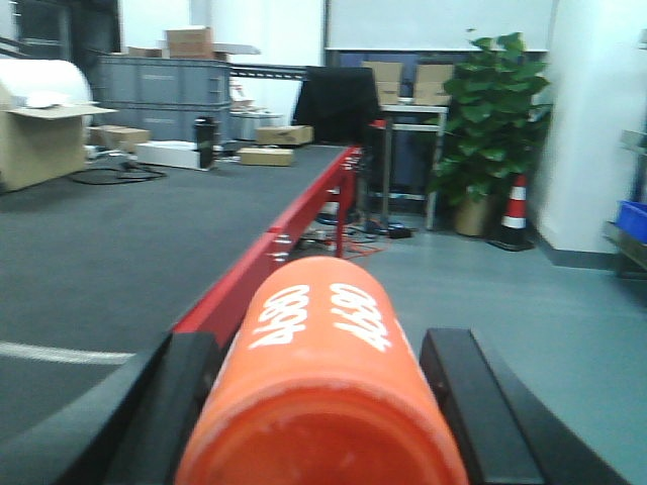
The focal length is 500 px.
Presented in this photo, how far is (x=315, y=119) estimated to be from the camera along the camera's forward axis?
2849 millimetres

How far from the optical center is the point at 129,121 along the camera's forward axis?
2.49 metres

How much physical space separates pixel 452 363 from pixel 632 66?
11.398 feet

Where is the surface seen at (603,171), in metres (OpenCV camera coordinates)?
(1.776, -0.299, 3.069)

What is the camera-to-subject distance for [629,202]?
289.8 cm

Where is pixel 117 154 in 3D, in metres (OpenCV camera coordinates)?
(-0.853, -0.292, 2.206)

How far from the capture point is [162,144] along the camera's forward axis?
2.13 metres

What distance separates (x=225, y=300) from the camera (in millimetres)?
866

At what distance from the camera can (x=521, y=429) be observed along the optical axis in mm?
81

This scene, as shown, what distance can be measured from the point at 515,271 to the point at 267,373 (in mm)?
3254

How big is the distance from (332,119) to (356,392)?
2864mm

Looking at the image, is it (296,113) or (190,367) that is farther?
(296,113)

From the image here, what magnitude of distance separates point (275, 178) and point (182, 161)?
0.43 meters

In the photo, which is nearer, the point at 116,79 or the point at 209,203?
the point at 209,203

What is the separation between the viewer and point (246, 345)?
11.4 cm

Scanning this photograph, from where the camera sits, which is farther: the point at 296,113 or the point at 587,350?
the point at 296,113

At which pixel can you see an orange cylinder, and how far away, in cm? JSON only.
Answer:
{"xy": [324, 414], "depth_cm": 8.5}

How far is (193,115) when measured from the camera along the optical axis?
98.88 inches
